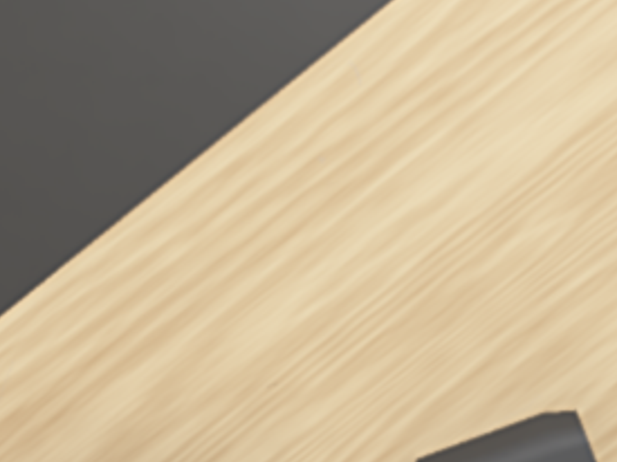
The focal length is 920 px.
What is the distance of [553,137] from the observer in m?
0.16

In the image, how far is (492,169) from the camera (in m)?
0.17

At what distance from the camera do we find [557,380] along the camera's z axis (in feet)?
0.57

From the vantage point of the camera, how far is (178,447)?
0.18 m

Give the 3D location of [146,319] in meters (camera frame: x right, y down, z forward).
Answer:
(-0.030, 0.016, 0.180)

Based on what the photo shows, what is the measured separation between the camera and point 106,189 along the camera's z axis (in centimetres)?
17.6

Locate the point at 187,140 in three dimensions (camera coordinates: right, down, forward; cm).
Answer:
(-2.2, -1.7, 17.2)

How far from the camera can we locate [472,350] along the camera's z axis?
0.17m

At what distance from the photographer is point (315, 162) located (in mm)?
170

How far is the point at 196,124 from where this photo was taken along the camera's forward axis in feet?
0.56

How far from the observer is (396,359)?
0.18m
